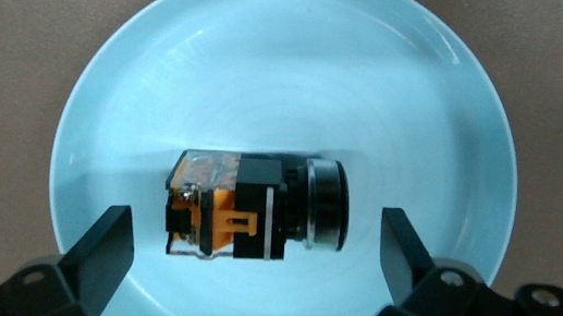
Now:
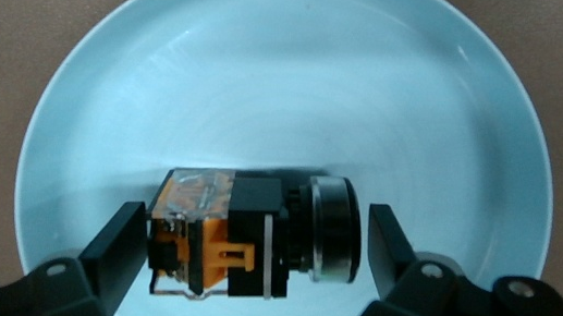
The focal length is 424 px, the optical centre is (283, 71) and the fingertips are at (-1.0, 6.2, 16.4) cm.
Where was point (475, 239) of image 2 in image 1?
[451, 219]
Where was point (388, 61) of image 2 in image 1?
[378, 62]
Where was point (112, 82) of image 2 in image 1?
[136, 72]
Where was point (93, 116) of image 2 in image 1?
[119, 101]
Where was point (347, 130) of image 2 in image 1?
[341, 120]
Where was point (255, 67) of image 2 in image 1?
[261, 62]
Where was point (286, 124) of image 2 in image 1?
[287, 114]
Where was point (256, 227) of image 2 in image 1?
[259, 198]
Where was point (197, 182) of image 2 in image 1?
[208, 161]
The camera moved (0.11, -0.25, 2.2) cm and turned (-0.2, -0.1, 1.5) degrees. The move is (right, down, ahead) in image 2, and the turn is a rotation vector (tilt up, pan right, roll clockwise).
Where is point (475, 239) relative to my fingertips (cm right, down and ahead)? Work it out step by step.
In image 1: (451, 219)
Lens distortion: small
Corrected for the turn = (451, 219) rotated by (0.2, 0.1, -1.5) degrees = (455, 213)
Shift in y = 213 − 239 = -26 px
Pixels from centre = 213 − 71 = 142 px
Depth = (focal length × move down − pixels from centre × move ahead) / shift = (424 × (-0.25) − 142 × 2.2) / (-26) = (-106 − 312.4) / (-26) = -418.4 / (-26) = 16.1 cm
Right of the camera ≈ 7.4 cm
Down from the camera ≈ 6.5 cm
Offset = (right, down, depth) − fingertips = (7.4, 6.5, 16.1) − (-1.0, 6.2, 16.4) = (8.4, 0.3, -0.3) cm
Would closing now pinch that exact spot? no
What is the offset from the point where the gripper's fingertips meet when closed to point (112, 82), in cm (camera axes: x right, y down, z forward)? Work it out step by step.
In image 1: (136, 72)
Lens distortion: small
Corrected for the turn = (136, 72) rotated by (0.2, 0.1, -1.5) degrees = (137, 74)
Shift in x = 137 − 112 = 25 px
Pixels from centre = 137 − 283 = -146 px
Depth = (focal length × move right − pixels from centre × move ahead) / shift = (424 × 0.11 − (-146) × 2.2) / 25 = (46.64 − (-321.2)) / 25 = 367.84 / 25 = 14.7 cm
Right of the camera = (x − centre x) × depth / focal length = (112 − 283) × 14.7 / 424 = -5.9 cm
Down from the camera = (y − centre y) × depth / focal length = (82 − 71) × 14.7 / 424 = 0.4 cm
Offset = (right, down, depth) − fingertips = (-5.9, 0.4, 14.7) − (-1.0, 6.2, 16.4) = (-4.9, -5.8, -1.7) cm
Would closing now pinch that exact spot? no
